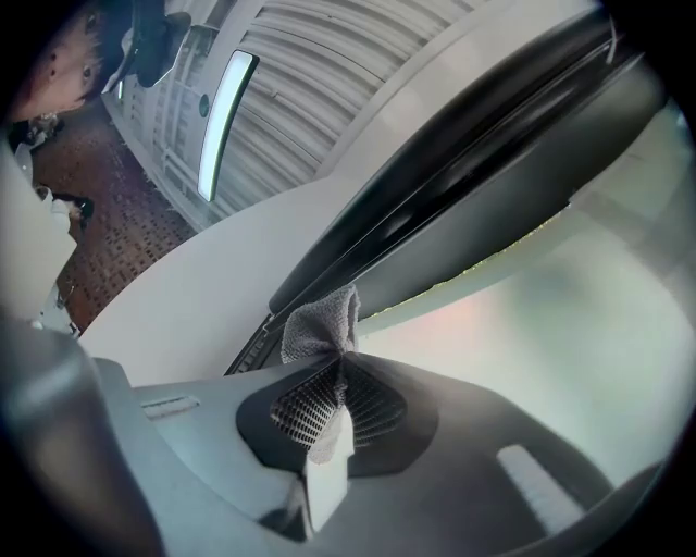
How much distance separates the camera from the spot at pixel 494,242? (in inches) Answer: 4.1 inches
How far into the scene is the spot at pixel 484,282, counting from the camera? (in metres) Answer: 0.109 metres
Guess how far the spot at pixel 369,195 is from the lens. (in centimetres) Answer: 12.9 centimetres
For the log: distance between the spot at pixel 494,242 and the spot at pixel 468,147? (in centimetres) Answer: 7.5 centimetres
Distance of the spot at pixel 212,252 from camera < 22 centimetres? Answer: nope
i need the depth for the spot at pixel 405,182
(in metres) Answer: 0.108 metres
